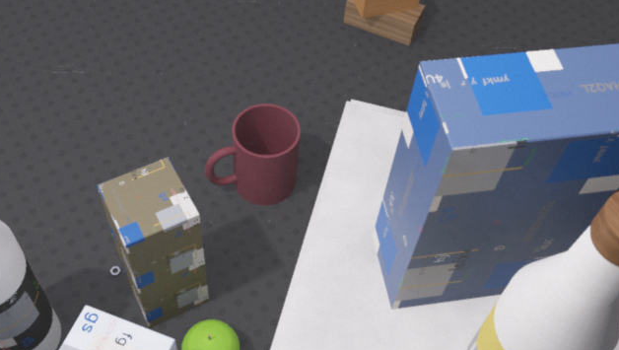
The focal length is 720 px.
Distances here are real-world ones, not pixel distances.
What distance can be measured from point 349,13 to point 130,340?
2.147 ft

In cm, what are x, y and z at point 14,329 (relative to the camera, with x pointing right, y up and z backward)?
(-27.6, -14.5, -67.0)

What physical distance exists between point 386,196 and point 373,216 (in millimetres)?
70

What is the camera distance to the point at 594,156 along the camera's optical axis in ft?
1.300

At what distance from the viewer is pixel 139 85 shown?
97.5 centimetres

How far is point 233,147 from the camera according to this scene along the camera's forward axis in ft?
2.687

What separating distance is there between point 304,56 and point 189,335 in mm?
458

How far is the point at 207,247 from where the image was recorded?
0.841 meters

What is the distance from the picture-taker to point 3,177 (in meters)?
0.876

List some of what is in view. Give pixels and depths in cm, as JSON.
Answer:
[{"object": "box", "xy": [527, 159], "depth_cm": 38.7}, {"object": "bottle", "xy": [567, 305], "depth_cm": 34.8}]

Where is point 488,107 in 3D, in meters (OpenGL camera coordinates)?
(0.095, 0.036, -0.383)

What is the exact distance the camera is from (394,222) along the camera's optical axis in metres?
0.490

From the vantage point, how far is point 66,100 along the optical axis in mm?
952

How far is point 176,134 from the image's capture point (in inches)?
36.68

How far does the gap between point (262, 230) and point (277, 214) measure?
2.8cm
